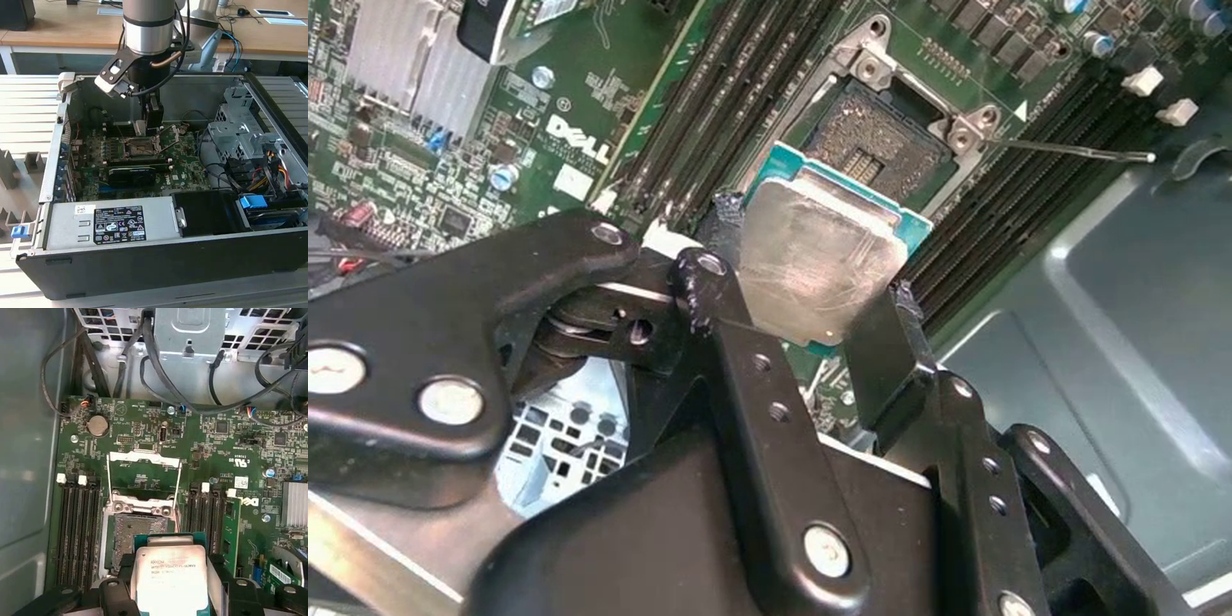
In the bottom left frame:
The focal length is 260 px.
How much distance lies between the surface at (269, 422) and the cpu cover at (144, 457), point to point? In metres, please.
around 0.128 m
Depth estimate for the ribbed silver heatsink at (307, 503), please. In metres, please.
around 0.234 m
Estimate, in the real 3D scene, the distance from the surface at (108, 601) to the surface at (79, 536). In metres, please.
around 0.163 m
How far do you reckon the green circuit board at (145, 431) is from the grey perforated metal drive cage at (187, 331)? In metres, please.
around 0.104 m
